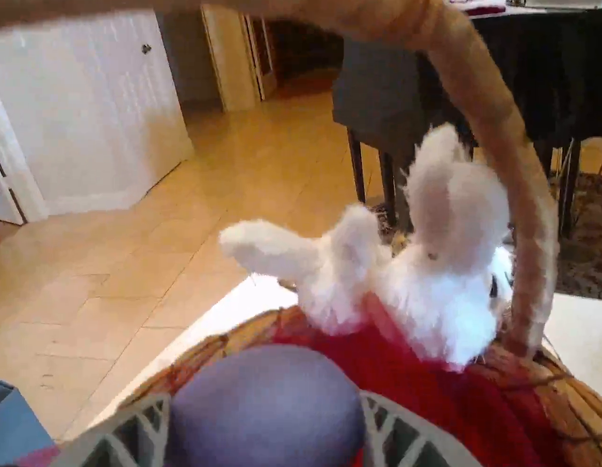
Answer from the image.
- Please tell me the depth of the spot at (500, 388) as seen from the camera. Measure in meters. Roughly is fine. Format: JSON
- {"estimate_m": 0.2}
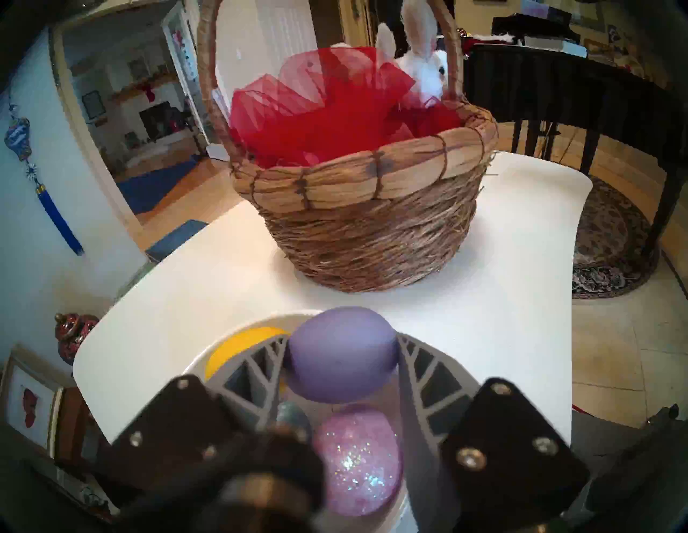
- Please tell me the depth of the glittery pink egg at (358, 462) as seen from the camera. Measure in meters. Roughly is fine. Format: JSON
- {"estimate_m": 0.1}
